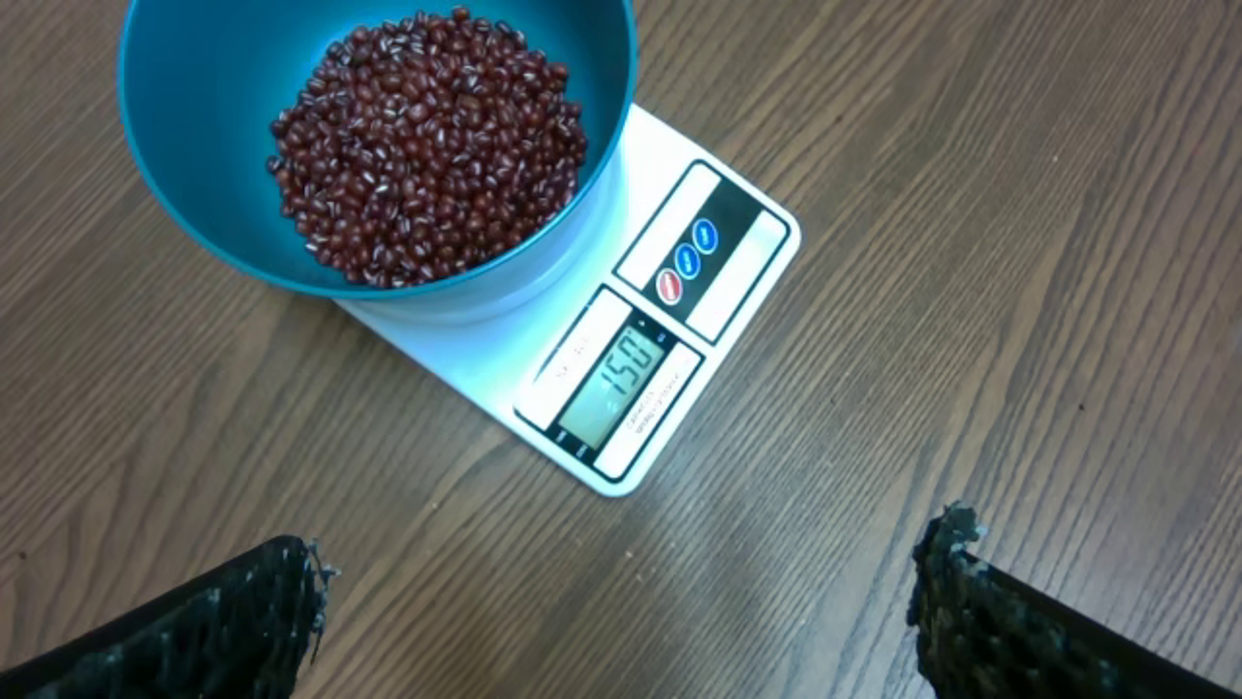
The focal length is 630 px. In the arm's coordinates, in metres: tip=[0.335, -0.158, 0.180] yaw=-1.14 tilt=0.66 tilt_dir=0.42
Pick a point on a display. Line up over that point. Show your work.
Display: at (606, 397)
Going straight down, the gripper lands at: (617, 514)
Error right in the image: about -0.005 m
Error up in the image: about 0.050 m
Image right, in the arm's axes = (cos(yaw), sin(yaw)) = (cos(-1.14), sin(-1.14)) = (0.418, -0.909)
Image up, in the arm's axes = (-sin(yaw), cos(yaw)) = (0.909, 0.418)
Move = error right * image right + error up * image up = -0.005 * (0.418, -0.909) + 0.050 * (0.909, 0.418) = (0.043, 0.025) m
New position = tip + move = (0.335, -0.158) + (0.043, 0.025) = (0.378, -0.133) m
Length of the move = sqrt(0.043^2 + 0.025^2) = 0.050 m
Lined up already (within 0.02 m)? 0.050 >= 0.02, so no
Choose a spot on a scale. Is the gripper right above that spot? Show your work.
Scale: at (585, 338)
Going straight down, the gripper lands at: (617, 514)
Error right in the image: about -0.015 m
Error up in the image: about 0.074 m
Image right, in the arm's axes = (cos(yaw), sin(yaw)) = (cos(-1.14), sin(-1.14)) = (0.418, -0.909)
Image up, in the arm's axes = (-sin(yaw), cos(yaw)) = (0.909, 0.418)
Move = error right * image right + error up * image up = -0.015 * (0.418, -0.909) + 0.074 * (0.909, 0.418) = (0.061, 0.045) m
New position = tip + move = (0.335, -0.158) + (0.061, 0.045) = (0.396, -0.113) m
Length of the move = sqrt(0.061^2 + 0.045^2) = 0.076 m
Lined up (within 0.02 m)? 0.076 >= 0.02, so no
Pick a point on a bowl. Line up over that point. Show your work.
Bowl: at (222, 57)
Going straight down, the gripper lands at: (617, 514)
Error right in the image: about -0.148 m
Error up in the image: about 0.167 m
Image right, in the arm's axes = (cos(yaw), sin(yaw)) = (cos(-1.14), sin(-1.14)) = (0.418, -0.909)
Image up, in the arm's axes = (-sin(yaw), cos(yaw)) = (0.909, 0.418)
Move = error right * image right + error up * image up = -0.148 * (0.418, -0.909) + 0.167 * (0.909, 0.418) = (0.090, 0.204) m
New position = tip + move = (0.335, -0.158) + (0.090, 0.204) = (0.425, 0.046) m
Length of the move = sqrt(0.090^2 + 0.204^2) = 0.223 m
Lined up already (within 0.02 m)? 0.223 >= 0.02, so no
